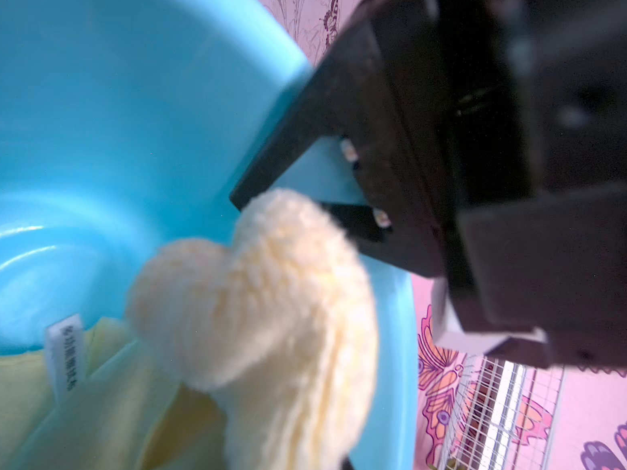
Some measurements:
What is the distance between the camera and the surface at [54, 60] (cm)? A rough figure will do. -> I'd say 7 cm.
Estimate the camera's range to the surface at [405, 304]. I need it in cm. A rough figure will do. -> It's roughly 11 cm from the lens.
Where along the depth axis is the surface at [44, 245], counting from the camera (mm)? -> Depth: 129 mm.
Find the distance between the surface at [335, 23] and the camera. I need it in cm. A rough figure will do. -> Approximately 47 cm.
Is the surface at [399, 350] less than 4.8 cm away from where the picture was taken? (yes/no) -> No.
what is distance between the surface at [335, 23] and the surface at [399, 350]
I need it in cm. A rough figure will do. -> 52 cm or so.
